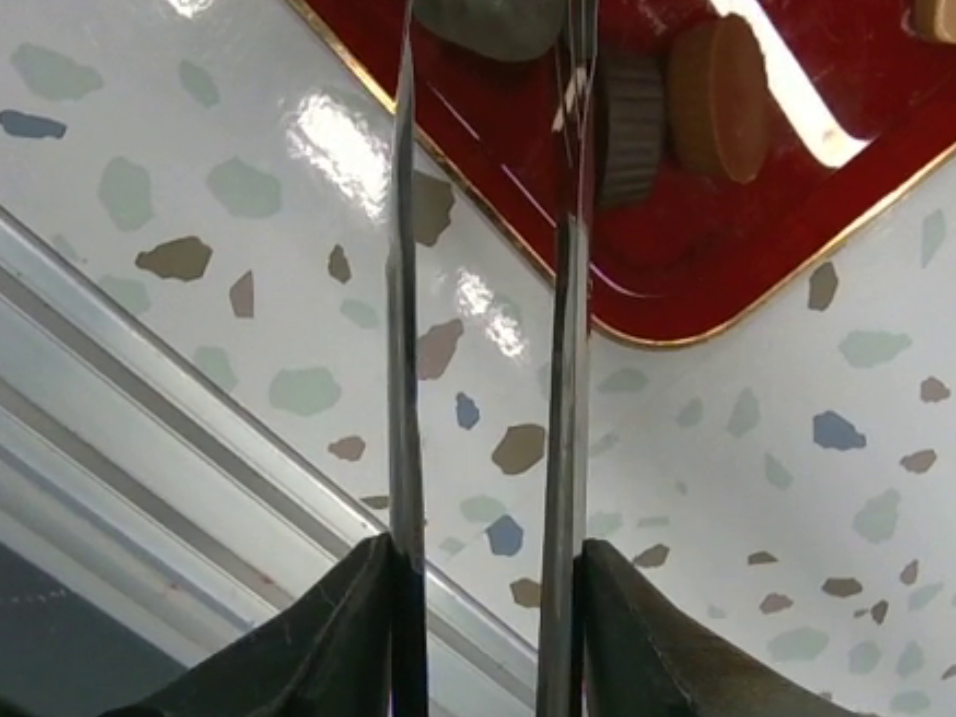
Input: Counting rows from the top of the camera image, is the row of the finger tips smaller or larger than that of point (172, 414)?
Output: The row number is larger for the finger tips.
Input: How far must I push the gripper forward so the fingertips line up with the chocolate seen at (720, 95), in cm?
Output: Something like 10.2 centimeters.
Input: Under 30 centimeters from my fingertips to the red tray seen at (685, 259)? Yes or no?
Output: Yes.
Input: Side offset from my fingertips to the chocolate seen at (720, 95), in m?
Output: 0.051 meters right to line up with the chocolate seen at (720, 95).
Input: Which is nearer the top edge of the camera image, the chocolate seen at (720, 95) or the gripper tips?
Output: The chocolate seen at (720, 95) is closer to the top edge than the gripper tips.
